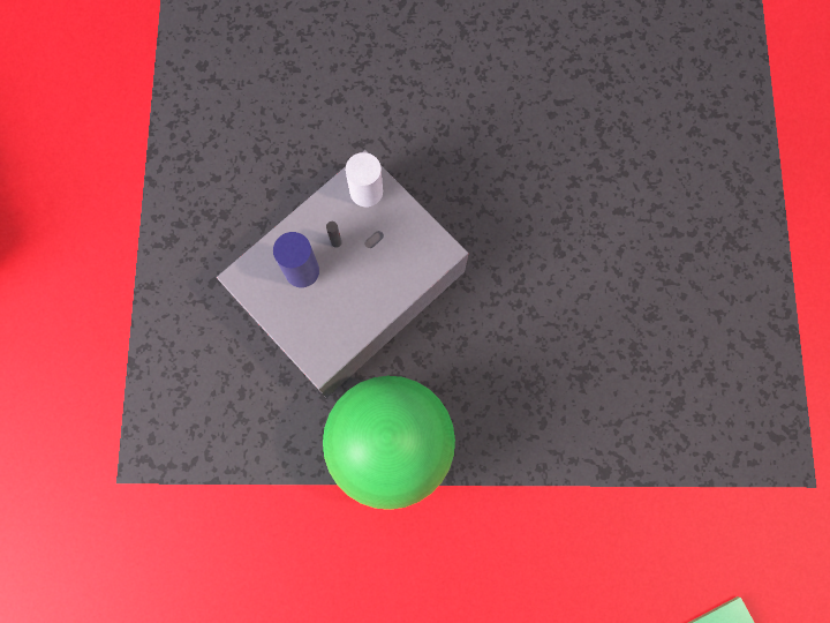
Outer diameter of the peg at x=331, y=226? Around 0.006 m.
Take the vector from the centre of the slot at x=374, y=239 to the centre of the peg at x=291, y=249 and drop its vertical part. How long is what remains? Around 0.042 m.
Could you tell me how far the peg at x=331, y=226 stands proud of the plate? Around 0.025 m.
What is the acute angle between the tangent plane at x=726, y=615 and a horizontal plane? Around 0 degrees.
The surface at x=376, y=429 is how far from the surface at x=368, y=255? Around 0.099 m.
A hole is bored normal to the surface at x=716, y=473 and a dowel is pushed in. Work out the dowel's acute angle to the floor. Around 90 degrees.
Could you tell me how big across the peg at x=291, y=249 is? Around 0.018 m.
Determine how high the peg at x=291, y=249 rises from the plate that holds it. Around 0.036 m.
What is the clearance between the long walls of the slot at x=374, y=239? Around 0.006 m.
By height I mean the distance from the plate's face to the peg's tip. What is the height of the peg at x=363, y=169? Around 0.030 m.
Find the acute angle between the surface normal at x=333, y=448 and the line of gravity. Around 55 degrees.
